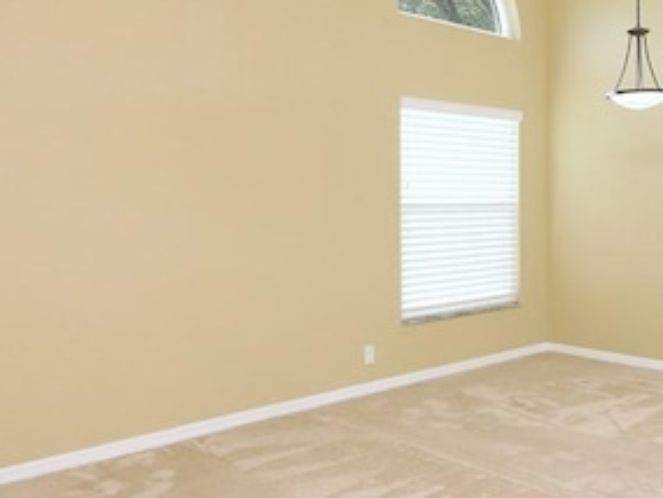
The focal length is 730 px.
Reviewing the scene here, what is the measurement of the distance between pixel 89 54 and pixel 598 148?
376cm

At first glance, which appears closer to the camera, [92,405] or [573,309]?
[92,405]

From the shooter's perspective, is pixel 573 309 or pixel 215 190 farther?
pixel 573 309

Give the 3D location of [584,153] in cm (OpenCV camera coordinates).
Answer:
(204, -77, 567)

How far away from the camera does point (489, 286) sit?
5617 millimetres

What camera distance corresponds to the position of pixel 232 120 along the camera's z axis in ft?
13.7

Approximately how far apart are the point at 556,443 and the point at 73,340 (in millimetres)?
2519

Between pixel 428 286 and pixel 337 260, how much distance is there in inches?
34.8

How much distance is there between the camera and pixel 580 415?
4199mm

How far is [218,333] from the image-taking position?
13.7 ft

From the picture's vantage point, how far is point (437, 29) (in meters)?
5.12

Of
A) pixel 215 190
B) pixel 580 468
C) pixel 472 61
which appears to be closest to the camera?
pixel 580 468

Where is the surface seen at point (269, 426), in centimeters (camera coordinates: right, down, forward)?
(-34, 101, 420)

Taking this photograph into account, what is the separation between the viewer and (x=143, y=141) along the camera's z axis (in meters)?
3.88

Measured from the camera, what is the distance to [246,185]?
4245 millimetres

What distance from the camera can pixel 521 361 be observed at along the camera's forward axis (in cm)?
564

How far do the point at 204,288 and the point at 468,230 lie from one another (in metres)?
2.21

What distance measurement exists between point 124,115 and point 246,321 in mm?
1304

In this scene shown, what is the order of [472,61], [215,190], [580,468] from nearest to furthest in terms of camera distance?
[580,468], [215,190], [472,61]

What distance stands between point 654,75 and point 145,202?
368 cm

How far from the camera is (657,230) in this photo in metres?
5.18

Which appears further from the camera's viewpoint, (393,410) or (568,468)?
(393,410)

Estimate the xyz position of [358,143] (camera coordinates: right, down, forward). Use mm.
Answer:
(189, -674, 4708)
